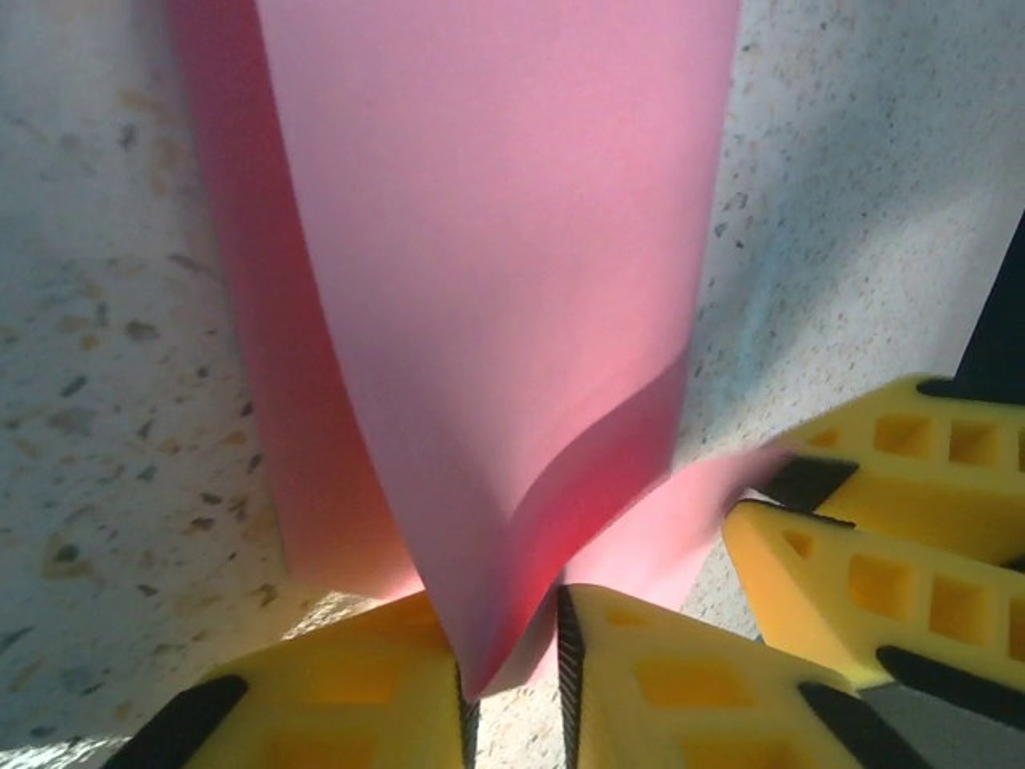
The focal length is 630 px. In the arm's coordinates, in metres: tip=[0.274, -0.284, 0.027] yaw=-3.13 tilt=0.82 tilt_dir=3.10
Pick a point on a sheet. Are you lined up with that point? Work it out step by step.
Sheet: at (482, 241)
Going straight down, the gripper lands at: (471, 575)
Offset right in the picture ≈ 0.011 m
Offset up in the picture ≈ 0.051 m
Picture right, in the arm's axes = (cos(yaw), sin(yaw)) = (cos(-3.13), sin(-3.13)) = (-1.000, -0.012)
Picture up, in the arm's axes = (-sin(yaw), cos(yaw)) = (0.012, -1.000)
Move = offset right × picture right + offset up × picture up = 0.011 × (-1.000, -0.012) + 0.051 × (0.012, -1.000) = (-0.010, -0.051) m
Target = tip + move = (0.274, -0.284) + (-0.010, -0.051) = (0.264, -0.335) m
Distance to move = √((-0.010)² + (-0.051)²) = 0.052 m
Lined up (within 0.02 m)? 0.052 ≥ 0.02, so no
